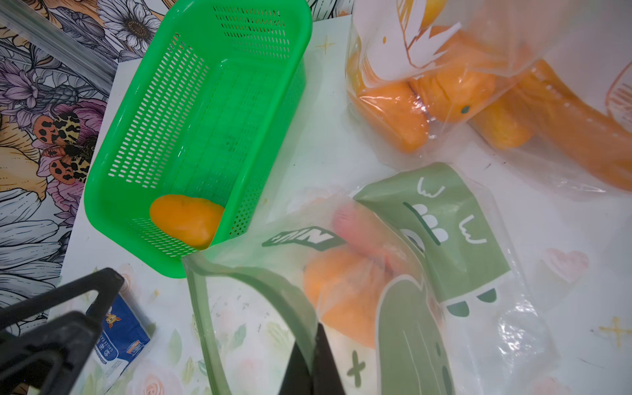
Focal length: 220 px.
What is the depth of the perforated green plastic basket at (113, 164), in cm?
33.2
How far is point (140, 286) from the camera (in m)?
0.375
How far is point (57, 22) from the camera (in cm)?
42.9
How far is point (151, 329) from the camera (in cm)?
35.4
